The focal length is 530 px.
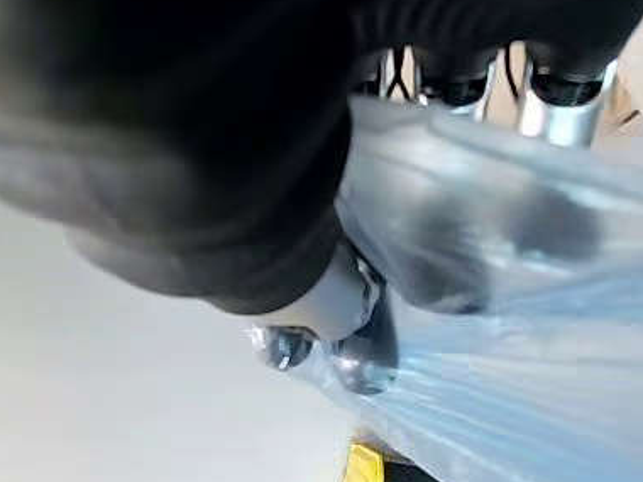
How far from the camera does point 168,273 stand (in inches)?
3.04

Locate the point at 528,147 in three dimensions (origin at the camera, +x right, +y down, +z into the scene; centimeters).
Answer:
(4.4, -1.9, 11.6)

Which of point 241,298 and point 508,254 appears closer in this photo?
point 241,298

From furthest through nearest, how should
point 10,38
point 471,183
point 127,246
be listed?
point 471,183, point 127,246, point 10,38

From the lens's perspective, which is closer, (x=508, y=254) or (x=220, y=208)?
(x=220, y=208)

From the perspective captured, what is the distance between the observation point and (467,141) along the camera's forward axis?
11.5cm

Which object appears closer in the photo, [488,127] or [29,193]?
[29,193]

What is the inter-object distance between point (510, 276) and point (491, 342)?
0.062 ft

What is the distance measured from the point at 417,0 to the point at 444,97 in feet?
0.150

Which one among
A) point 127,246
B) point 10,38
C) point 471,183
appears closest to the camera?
point 10,38

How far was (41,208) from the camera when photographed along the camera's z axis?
0.066 m

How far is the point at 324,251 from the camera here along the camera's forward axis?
9.0cm

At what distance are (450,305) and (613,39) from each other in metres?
0.065

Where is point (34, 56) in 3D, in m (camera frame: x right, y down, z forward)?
(-0.024, -0.015, 0.049)

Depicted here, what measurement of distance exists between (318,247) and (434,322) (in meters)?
0.057

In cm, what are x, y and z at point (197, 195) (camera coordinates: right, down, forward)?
(-1.4, -0.5, 6.2)

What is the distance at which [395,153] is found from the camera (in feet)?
0.388

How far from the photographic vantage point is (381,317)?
13.1 cm

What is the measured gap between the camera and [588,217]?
0.124 m

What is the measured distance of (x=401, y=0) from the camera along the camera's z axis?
66 mm

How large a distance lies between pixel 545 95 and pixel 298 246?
0.193ft

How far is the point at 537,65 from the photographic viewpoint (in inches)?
3.81
